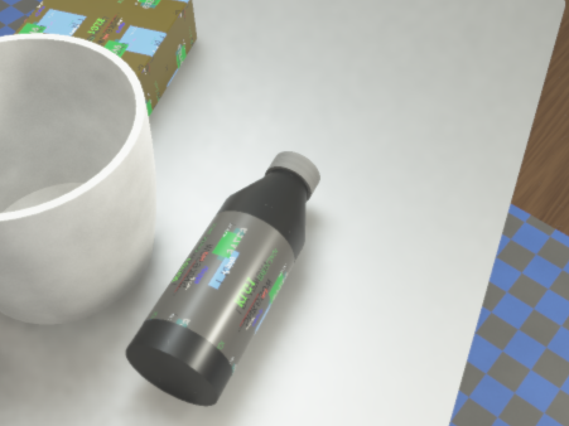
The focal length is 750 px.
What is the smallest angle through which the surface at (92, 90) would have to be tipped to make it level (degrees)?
87
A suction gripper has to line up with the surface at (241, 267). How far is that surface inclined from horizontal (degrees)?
24
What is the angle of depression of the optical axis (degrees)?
52
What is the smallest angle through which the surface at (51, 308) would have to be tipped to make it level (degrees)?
80
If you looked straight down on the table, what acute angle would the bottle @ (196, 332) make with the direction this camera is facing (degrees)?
26
